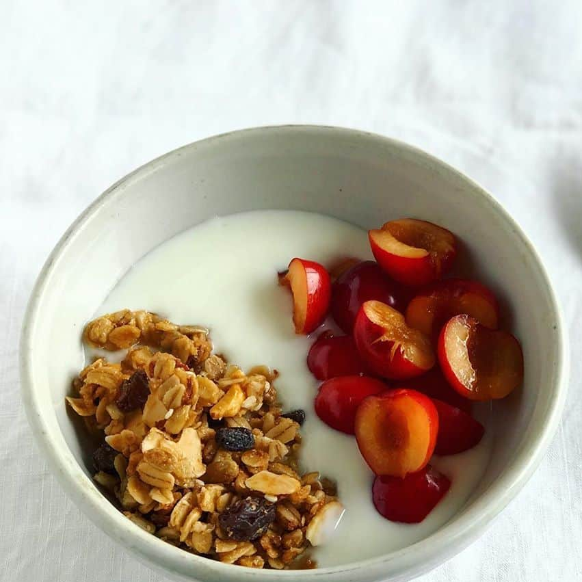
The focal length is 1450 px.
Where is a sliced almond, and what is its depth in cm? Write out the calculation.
Location: (273, 483)
Edges: (246, 481), (299, 486)
Span in pixels = √((299 − 246)² + (486 − 481)²) = 53 px
Real span ≈ 1.5 cm
Depth = focal length × real span ÷ span in pixels = 1450 × 1.5 ÷ 53 = 41.0 cm
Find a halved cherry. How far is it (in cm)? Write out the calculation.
Location: (451, 305)
Edges: (405, 311), (496, 299)
Span in pixels = √((496 − 405)² + (311 − 299)²) = 92 px
Real span ≈ 2.7 cm
Depth = focal length × real span ÷ span in pixels = 1450 × 2.7 ÷ 92 = 42.6 cm
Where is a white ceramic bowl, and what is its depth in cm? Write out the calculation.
Location: (316, 188)
Edges: (31, 295), (563, 343)
Span in pixels = √((563 − 31)² + (343 − 295)²) = 534 px
Real span ≈ 15.6 cm
Depth = focal length × real span ÷ span in pixels = 1450 × 15.6 ÷ 534 = 42.4 cm
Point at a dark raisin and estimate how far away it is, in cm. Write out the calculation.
Location: (247, 518)
Edges: (221, 528), (274, 508)
Span in pixels = √((274 − 221)² + (528 − 508)²) = 57 px
Real span ≈ 1.5 cm
Depth = focal length × real span ÷ span in pixels = 1450 × 1.5 ÷ 57 = 38.2 cm
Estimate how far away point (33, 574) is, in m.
0.431
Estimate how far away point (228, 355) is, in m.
0.426
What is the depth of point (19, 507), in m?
0.440
